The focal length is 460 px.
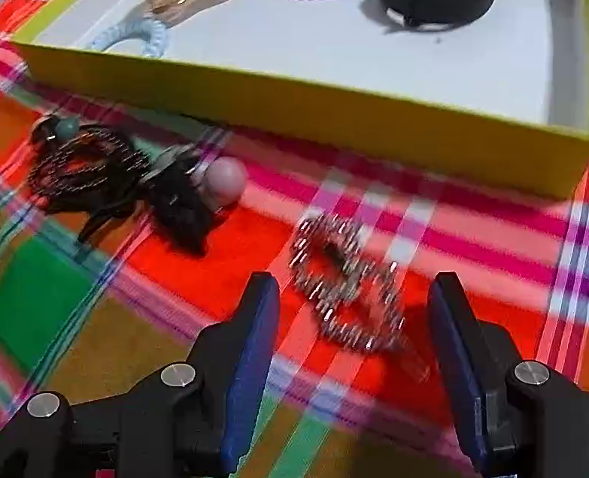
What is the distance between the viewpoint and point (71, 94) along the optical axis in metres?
0.217

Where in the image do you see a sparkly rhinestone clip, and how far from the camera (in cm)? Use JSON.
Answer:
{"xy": [350, 294], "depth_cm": 13.6}

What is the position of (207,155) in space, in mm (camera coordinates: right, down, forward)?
(-34, -31, 175)

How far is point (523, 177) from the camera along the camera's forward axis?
0.134 metres

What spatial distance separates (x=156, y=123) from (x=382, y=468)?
15.9 cm

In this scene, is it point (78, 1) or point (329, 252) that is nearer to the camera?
point (329, 252)

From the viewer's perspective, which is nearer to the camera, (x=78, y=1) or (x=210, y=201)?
(x=210, y=201)

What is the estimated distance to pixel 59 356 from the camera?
141 millimetres

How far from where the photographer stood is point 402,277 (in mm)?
136

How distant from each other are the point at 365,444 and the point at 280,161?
0.101 meters

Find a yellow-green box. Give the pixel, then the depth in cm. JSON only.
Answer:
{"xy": [324, 110], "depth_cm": 14.7}

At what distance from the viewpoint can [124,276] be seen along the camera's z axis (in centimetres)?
15.2

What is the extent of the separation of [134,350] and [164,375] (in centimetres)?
6.2

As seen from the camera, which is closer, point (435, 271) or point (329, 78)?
point (435, 271)

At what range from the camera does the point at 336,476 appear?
4.38 inches

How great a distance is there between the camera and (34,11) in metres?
0.281

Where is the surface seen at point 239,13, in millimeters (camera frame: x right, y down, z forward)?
(-31, -117, 222)

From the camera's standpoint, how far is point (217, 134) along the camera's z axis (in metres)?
0.180
